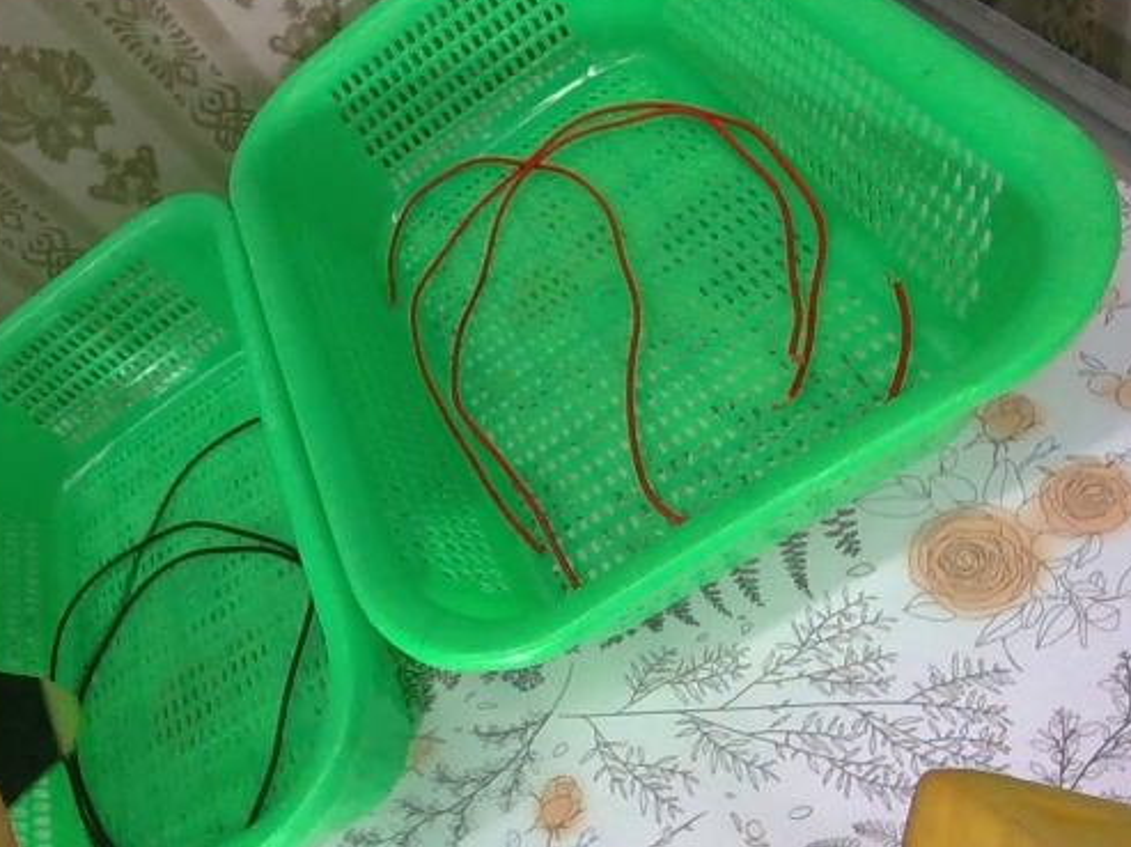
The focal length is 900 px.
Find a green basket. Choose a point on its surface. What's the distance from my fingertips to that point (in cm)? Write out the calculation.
Where the fingertips would meet: at (460, 820), depth: about 9.3 cm
Green basket: at (960, 187), depth: about 30.2 cm
Ahead = object depth - fingertip depth = 30.2 - 9.3 = 20.9 cm
Right of the fingertips: about 17.3 cm
Down from the fingertips: about -13.5 cm
Straight-line distance = sqrt(ahead^2 + right^2 + down^2) = sqrt(20.9^2 + 17.3^2 + (-13.5)^2) = 30.3 cm
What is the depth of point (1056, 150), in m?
0.258
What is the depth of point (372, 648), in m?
0.311
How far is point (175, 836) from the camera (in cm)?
42.5
